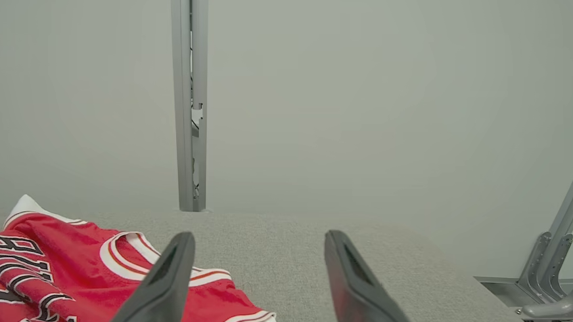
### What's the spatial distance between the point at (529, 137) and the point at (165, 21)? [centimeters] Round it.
90 cm

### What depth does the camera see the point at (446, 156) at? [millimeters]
856 mm

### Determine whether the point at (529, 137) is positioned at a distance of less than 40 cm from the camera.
no

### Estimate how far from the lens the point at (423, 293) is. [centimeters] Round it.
36 cm

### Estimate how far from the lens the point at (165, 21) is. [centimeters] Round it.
70 cm

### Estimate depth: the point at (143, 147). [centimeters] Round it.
75 cm

